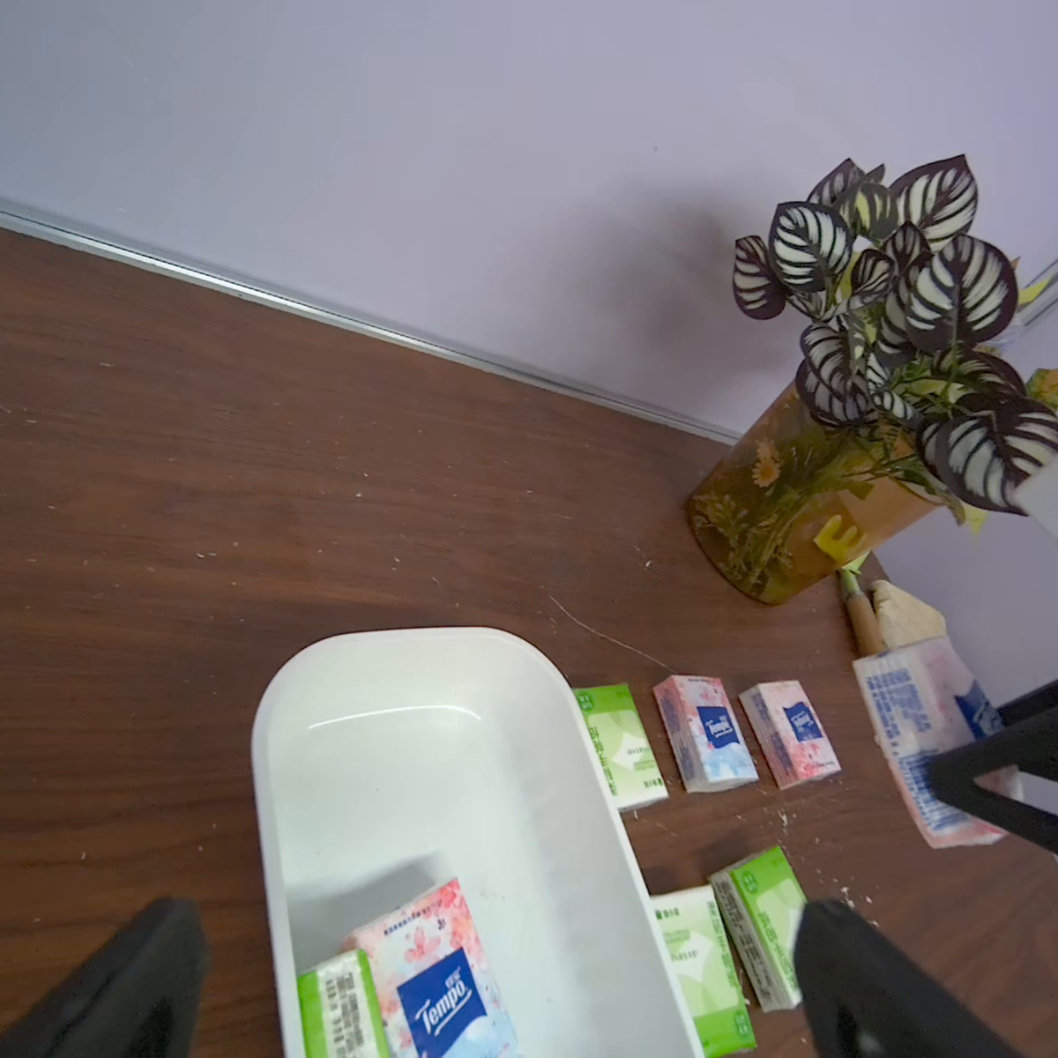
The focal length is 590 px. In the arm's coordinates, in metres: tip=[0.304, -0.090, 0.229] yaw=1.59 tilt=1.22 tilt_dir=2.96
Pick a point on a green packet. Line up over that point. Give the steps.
Green packet: pixel (684, 912)
Where the gripper would land: (297, 1011)
Offset right in the image ≈ 0.208 m
Offset up in the image ≈ 0.054 m
Image right, in the arm's axes = (cos(yaw), sin(yaw)) = (cos(1.59), sin(1.59)) = (-0.019, 1.000)
Image up, in the arm's axes = (-sin(yaw), cos(yaw)) = (-1.000, -0.019)
Move = offset right × image right + offset up × image up = 0.208 × (-0.019, 1.000) + 0.054 × (-1.000, -0.019) = (-0.058, 0.207) m
New position = tip + move = (0.304, -0.090) + (-0.058, 0.207) = (0.246, 0.117) m
Distance to move = √((-0.058)² + 0.207²) = 0.215 m
Lined up to begin with (within 0.02 m)? 0.215 ≥ 0.02, so no
